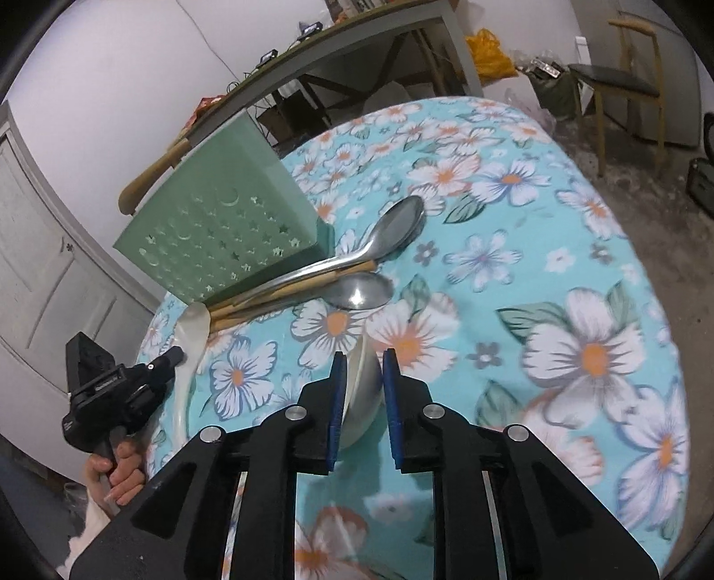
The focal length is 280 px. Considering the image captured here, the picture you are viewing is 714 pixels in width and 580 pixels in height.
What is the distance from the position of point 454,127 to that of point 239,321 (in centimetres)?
32.4

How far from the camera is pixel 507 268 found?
14.7 cm

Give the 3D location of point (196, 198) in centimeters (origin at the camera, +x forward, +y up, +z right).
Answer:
(17.0, 7.1, -12.7)

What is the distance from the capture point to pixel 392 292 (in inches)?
7.03

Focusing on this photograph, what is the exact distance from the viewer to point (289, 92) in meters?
1.460

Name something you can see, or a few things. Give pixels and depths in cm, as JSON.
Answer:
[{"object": "floral-cloth counter", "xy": [558, 277], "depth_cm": 12.6}, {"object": "tipped green caddy", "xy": [219, 223], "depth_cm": 19.1}]

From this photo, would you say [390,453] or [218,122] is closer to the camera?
[390,453]

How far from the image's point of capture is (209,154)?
0.476 ft

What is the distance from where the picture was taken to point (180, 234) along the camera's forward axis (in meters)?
0.193

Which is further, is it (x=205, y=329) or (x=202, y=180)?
(x=205, y=329)

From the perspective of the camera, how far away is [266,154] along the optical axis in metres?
0.181

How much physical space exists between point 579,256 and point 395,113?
1.180ft

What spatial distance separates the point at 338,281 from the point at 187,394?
17.9 centimetres

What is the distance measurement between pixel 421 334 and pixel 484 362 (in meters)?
0.041

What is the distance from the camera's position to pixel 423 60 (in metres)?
1.070

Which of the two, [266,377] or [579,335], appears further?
[266,377]

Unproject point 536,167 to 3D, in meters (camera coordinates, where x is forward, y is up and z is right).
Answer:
(0.179, 0.105, 0.144)

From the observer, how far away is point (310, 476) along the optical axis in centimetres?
11.9
